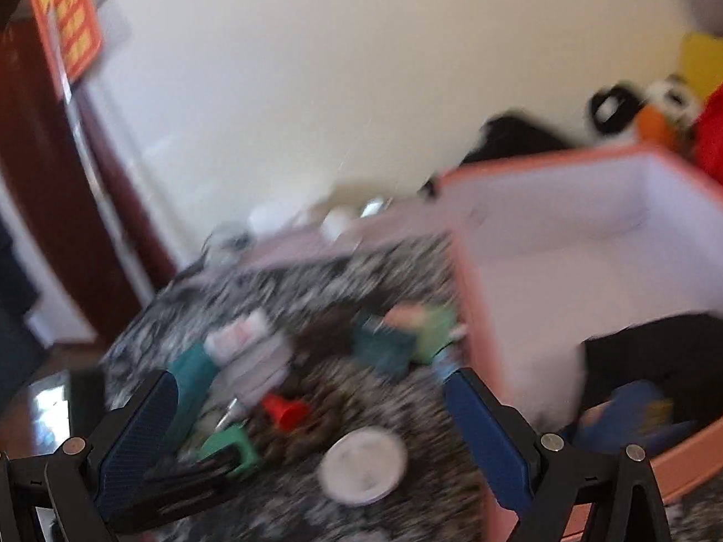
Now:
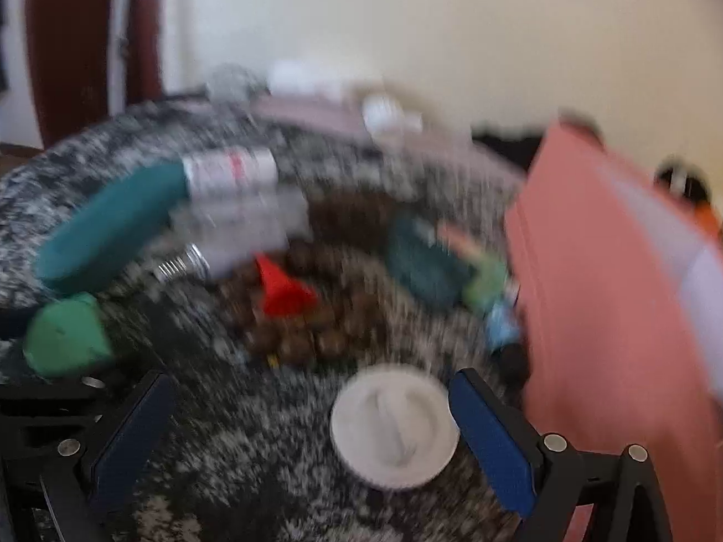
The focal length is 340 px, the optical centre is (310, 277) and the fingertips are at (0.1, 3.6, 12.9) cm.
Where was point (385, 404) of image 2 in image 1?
[352, 456]
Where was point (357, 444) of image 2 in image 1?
[343, 484]
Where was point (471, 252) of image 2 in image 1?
[415, 318]
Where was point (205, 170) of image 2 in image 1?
[223, 344]
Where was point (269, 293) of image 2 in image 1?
[279, 417]
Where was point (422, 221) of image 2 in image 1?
[372, 316]
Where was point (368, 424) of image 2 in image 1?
[346, 470]
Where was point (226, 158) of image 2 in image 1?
[234, 328]
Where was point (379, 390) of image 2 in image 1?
[346, 449]
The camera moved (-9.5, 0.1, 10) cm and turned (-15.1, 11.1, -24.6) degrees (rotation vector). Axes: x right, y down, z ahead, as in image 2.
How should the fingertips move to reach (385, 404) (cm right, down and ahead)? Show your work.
Match in image 1: (352, 456)
Lens distortion: noticeable, but triangulation still works here
Corrected for the turn = (352, 456) rotated by (15.1, -11.1, 24.6) degrees = (233, 345)
Disparity in x = 233 − 385 = -152 px
Pixels from centre = 233 − 310 = -77 px
Depth = (focal length × move right − pixels from centre × move ahead) / disparity = (340 × (-9.5) − (-77) × 10) / (-152) = (-3230 − (-770)) / (-152) = -2460 / (-152) = 16.2 cm
Right of the camera ≈ 3.8 cm
Down from the camera ≈ 6.5 cm
From the fingertips = (right, down, depth) − fingertips = (3.8, 6.5, 16.2) − (0.1, 3.6, 12.9) = (3.7, 2.9, 3.3) cm
Between the fingers? no
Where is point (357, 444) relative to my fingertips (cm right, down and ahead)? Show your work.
Match in image 1: (343, 484)
Lens distortion: too large to triangulate
Depth ≈ 14.0 cm
Right of the camera ≈ 2.1 cm
Down from the camera ≈ 7.6 cm
From the fingertips = (right, down, depth) − fingertips = (2.1, 7.6, 14.0) − (0.1, 3.6, 12.9) = (2.0, 4.0, 1.1) cm
Between the fingers? no
